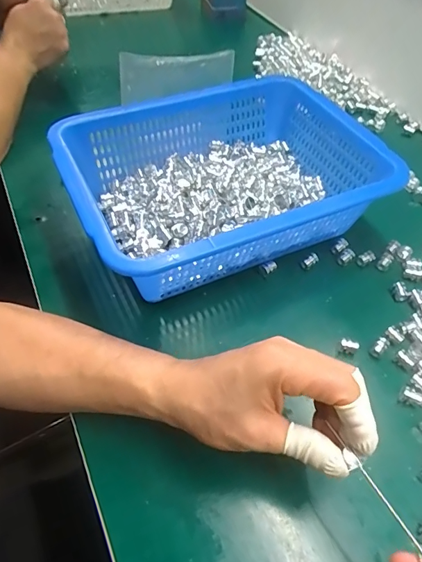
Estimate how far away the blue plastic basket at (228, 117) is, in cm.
45.1
